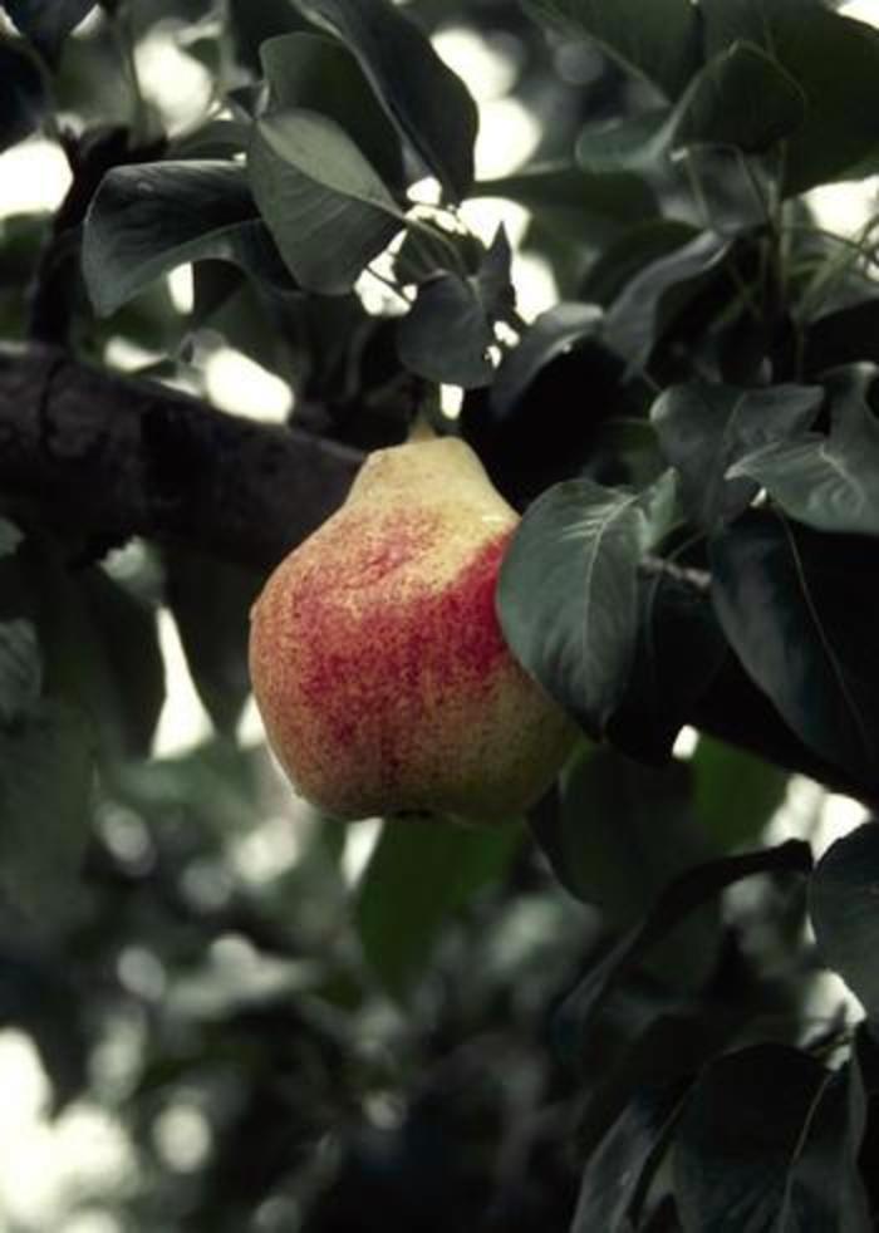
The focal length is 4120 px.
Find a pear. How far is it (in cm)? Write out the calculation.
Location: (404, 652)
Edges: (386, 452), (420, 810)
Size in the image = sqrt((420 - 386)^2 + (810 - 452)^2) = 360 px
Real size: about 8.3 cm
Distance = focal length * real size / size in the image = 4120 * 8.3 / 360 = 95.0 cm
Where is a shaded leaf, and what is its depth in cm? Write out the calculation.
Location: (580, 589)
Edges: (563, 705), (598, 486)
Size in the image = sqrt((598 - 563)^2 + (705 - 486)^2) = 222 px
Real size: about 4.9 cm
Distance = focal length * real size / size in the image = 4120 * 4.9 / 222 = 90.9 cm
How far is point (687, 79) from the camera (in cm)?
104.4
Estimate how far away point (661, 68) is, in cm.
104.0
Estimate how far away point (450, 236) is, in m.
1.057
